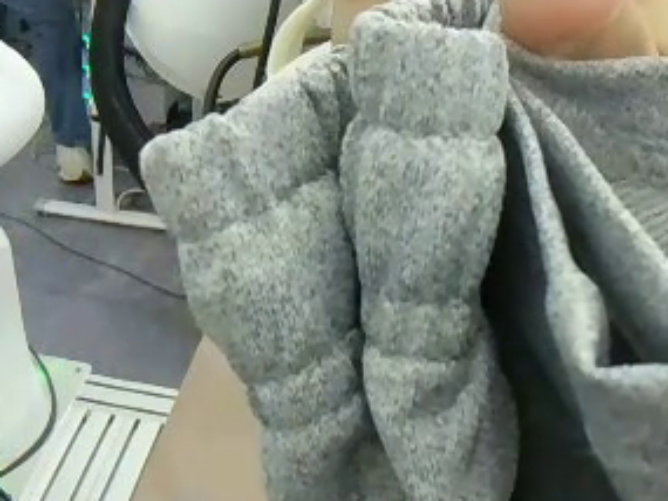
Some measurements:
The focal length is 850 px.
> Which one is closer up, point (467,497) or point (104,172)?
Point (467,497)
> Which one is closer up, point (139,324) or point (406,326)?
Point (406,326)
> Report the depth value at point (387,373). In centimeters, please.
10 cm
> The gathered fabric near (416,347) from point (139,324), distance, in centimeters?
220 cm
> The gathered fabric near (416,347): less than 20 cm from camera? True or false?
True
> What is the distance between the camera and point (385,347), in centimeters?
10 cm
